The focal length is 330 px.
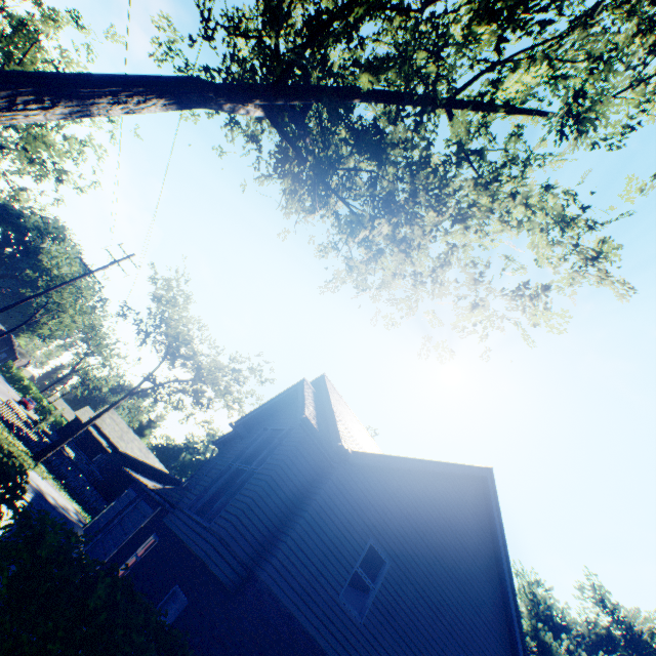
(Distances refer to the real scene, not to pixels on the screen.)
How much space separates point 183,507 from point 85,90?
411 inches

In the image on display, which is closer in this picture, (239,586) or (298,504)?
(239,586)

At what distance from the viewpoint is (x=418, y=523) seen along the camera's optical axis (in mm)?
10250

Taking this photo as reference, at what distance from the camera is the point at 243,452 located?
449 inches

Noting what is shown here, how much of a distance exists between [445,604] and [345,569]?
4.20m

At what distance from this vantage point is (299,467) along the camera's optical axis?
29.4 feet

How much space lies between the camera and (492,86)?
749 centimetres

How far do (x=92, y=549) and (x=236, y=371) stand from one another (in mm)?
16799

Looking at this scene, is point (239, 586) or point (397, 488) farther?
point (397, 488)

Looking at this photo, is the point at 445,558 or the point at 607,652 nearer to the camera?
the point at 445,558

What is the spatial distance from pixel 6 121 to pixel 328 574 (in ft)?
33.4

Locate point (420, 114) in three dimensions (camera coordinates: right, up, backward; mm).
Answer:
(2090, 4815, -7391)

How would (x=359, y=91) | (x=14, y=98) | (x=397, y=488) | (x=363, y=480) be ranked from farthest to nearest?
(x=397, y=488) > (x=363, y=480) > (x=359, y=91) > (x=14, y=98)

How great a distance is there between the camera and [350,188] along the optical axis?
11375mm

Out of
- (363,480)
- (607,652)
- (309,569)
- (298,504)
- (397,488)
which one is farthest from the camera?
(607,652)

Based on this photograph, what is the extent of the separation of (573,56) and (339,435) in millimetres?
10676

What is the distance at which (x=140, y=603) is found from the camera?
4.12 m

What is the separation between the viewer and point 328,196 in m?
11.3

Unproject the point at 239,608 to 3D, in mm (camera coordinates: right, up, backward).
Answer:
(-1839, -5816, -6805)

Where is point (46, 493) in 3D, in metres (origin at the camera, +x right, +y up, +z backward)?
(-16.27, -9.57, -18.97)

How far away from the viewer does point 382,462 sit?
9492 mm

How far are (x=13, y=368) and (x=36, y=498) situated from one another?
81305mm

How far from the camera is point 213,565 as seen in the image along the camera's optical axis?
7.20m
